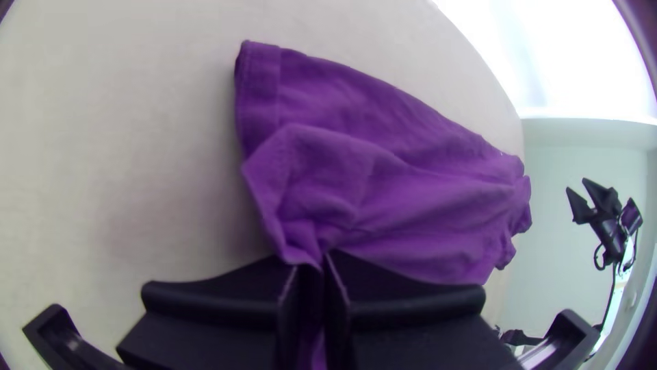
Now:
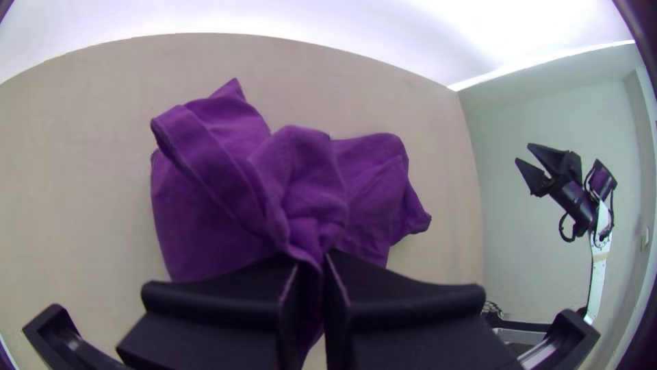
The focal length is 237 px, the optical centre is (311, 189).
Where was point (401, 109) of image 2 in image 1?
[506, 125]
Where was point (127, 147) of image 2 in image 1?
[322, 42]
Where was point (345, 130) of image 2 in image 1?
[487, 131]
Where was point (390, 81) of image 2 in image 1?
[501, 96]
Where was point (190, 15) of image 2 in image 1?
out of view
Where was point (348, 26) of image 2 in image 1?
[484, 31]
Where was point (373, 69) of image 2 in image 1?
[495, 80]
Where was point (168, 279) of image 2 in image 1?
hidden
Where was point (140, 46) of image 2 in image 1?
out of view
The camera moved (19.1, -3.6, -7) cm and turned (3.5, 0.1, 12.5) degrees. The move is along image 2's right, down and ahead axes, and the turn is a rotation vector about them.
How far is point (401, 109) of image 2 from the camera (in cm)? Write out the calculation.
Match in image 1: (506, 125)
Lens distortion: too large to triangulate
Depth ≈ 44.1 cm
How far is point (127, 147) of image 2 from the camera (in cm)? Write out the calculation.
Match in image 1: (322, 42)
Lens distortion: too large to triangulate
Depth ≈ 20.0 cm
